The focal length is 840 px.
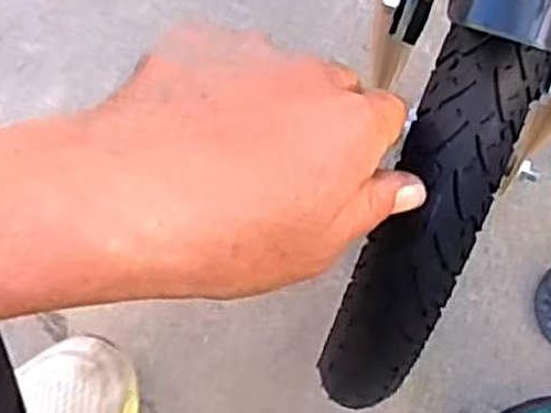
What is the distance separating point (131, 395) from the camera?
0.67m

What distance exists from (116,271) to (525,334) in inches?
18.48

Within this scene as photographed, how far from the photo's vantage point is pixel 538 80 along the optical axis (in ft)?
1.17

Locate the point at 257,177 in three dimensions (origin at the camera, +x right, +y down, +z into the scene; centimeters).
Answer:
(-0.5, -0.9, 25.6)

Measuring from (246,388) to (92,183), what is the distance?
1.483 ft

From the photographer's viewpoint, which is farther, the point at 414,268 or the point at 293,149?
the point at 414,268

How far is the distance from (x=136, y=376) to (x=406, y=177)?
416 millimetres

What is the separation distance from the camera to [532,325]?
0.64m

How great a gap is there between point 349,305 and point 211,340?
299 millimetres

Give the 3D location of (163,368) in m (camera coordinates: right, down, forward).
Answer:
(-0.084, 0.126, 0.681)

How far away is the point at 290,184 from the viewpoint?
26.1 centimetres

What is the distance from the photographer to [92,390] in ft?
2.10

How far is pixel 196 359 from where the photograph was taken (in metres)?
0.68

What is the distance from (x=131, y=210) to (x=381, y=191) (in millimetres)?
109

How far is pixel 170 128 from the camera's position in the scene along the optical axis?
0.25 metres

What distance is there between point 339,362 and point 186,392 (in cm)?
27.6

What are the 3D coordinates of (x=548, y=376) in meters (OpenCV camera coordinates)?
(0.209, 0.131, 0.624)

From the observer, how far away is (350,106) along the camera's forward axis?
28.4 cm

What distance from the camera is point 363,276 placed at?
388mm
